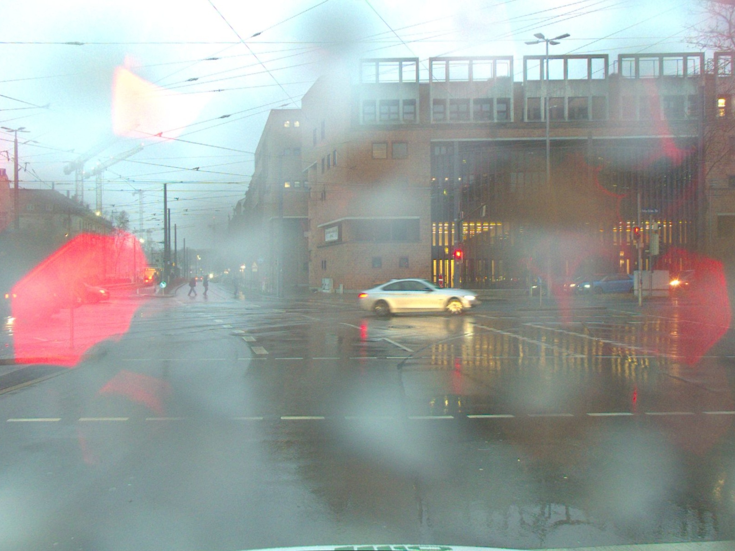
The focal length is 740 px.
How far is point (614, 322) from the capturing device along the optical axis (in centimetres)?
4152

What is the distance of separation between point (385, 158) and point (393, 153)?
886 millimetres

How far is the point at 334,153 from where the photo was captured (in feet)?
234

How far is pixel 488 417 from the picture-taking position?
322 inches

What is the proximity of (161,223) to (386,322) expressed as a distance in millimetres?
32967

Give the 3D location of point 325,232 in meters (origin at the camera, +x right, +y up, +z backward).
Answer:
(-4.43, 4.24, -76.81)

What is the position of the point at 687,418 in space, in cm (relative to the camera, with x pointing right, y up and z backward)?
(348, -148, -814)

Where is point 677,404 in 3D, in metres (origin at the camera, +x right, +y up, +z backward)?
(3.78, -1.49, -9.10)

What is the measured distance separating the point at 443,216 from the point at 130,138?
56.5 metres

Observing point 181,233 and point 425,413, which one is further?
point 181,233

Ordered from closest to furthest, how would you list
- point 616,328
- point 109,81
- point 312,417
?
point 312,417, point 109,81, point 616,328

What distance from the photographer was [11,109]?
10406 millimetres

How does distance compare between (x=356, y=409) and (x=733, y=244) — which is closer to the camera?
(x=356, y=409)

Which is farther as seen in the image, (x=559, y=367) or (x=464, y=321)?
(x=559, y=367)

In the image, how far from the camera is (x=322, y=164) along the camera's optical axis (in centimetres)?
7603

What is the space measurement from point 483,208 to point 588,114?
20.4m

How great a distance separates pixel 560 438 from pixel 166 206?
3297 cm

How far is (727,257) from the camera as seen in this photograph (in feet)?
217

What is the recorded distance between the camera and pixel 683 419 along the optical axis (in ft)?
26.3

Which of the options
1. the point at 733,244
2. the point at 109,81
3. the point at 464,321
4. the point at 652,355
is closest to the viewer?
the point at 109,81

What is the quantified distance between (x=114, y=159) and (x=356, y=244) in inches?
2201

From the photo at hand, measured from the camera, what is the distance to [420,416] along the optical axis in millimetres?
8094

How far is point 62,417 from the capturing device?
25.5ft
